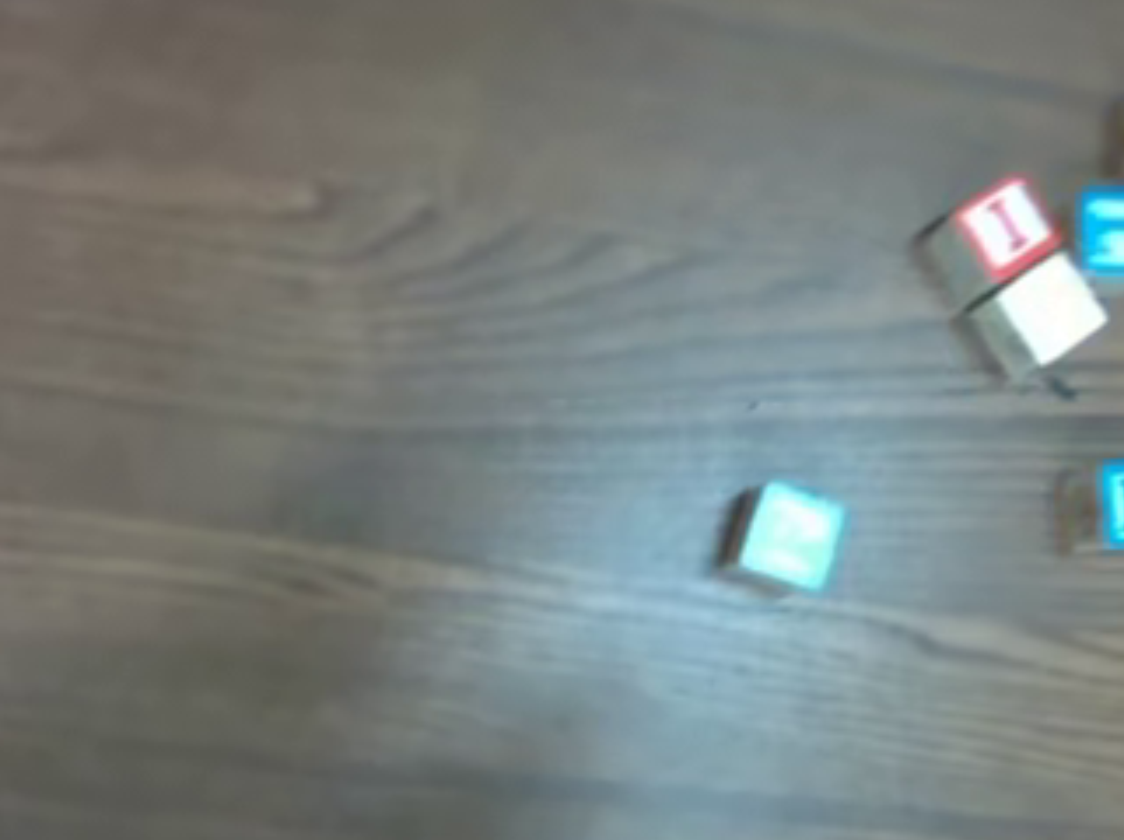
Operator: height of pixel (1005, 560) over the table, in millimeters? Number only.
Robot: 0
